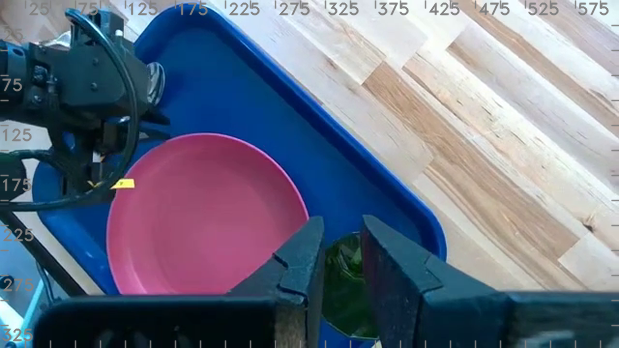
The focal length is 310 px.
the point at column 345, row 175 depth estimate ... 37 cm.
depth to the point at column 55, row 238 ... 41 cm.
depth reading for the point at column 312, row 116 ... 36 cm.
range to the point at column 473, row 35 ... 35 cm.
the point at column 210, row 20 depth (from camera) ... 38 cm.
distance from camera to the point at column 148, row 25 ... 38 cm.
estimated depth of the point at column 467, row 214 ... 35 cm.
